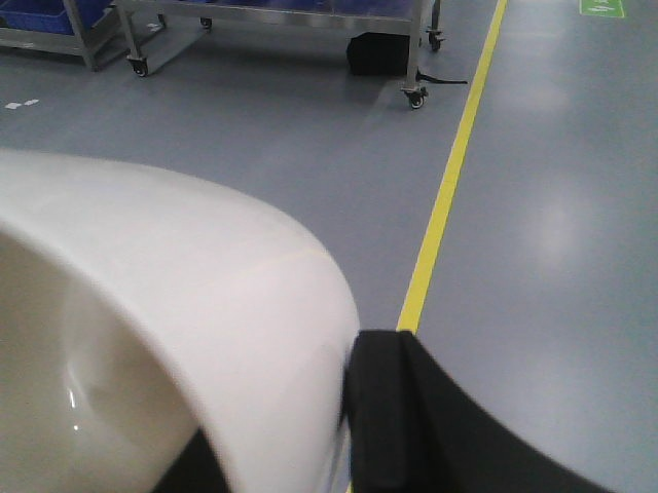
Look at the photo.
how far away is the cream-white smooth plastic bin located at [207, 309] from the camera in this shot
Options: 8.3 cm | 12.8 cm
8.3 cm
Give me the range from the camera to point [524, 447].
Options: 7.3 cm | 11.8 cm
7.3 cm
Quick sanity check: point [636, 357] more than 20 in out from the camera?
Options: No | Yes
Yes
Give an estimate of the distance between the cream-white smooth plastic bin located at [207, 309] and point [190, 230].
1.9 cm
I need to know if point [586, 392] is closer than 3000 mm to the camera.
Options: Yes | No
Yes
